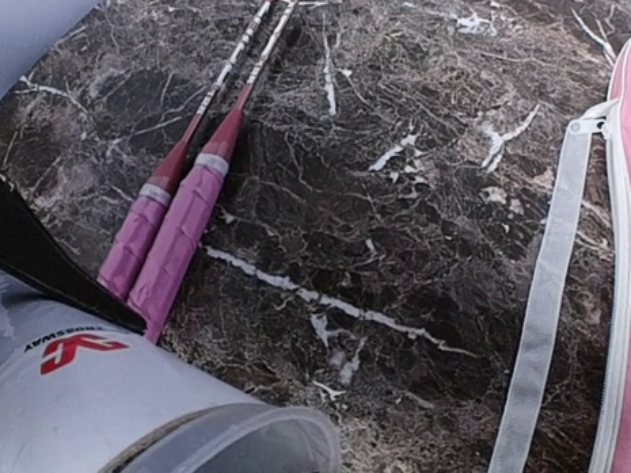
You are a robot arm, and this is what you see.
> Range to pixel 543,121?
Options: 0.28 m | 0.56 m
0.28 m
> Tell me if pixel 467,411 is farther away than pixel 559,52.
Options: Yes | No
No
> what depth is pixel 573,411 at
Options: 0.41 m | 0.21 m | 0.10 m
0.21 m
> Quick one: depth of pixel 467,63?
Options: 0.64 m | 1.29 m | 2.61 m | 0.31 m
0.31 m
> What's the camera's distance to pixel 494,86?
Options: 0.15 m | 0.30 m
0.30 m
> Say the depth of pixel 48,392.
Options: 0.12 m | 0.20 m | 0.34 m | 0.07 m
0.07 m
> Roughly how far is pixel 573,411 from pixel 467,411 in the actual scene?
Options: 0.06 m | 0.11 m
0.06 m
